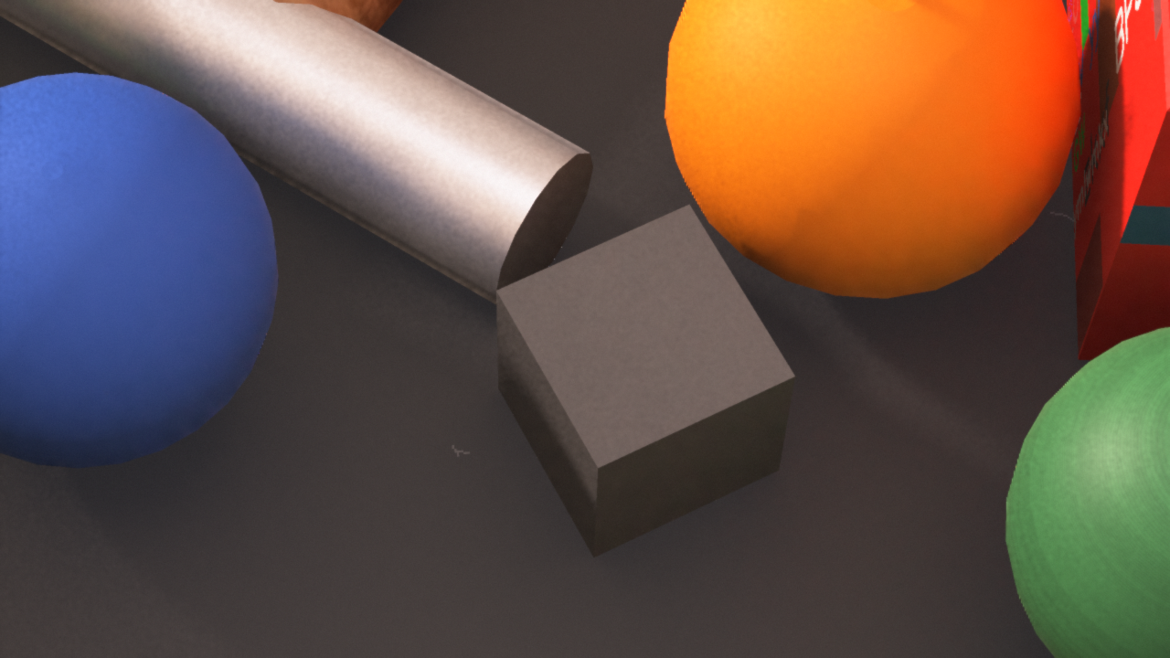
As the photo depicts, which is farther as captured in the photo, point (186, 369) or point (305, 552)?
point (305, 552)

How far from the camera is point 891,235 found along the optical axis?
42.8 centimetres

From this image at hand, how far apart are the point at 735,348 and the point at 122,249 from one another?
0.087 metres

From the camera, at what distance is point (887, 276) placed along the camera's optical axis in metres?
0.436

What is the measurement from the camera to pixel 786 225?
0.431m

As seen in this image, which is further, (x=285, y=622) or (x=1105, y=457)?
(x=285, y=622)

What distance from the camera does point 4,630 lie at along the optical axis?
438 millimetres

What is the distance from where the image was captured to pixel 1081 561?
39.9 cm

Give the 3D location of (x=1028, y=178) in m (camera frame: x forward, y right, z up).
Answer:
(0.432, 0.064, 0.022)

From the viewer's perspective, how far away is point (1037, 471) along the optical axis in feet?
1.341

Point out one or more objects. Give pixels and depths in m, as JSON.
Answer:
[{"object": "ball", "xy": [122, 270], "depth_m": 0.407}]

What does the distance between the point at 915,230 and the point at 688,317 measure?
3.5 cm

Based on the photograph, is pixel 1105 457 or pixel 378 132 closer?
pixel 1105 457

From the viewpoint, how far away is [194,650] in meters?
0.437

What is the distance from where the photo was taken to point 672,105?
0.443m

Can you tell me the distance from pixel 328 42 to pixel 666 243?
6.3cm

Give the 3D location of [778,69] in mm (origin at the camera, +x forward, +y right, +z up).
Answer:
(424, 27, 36)
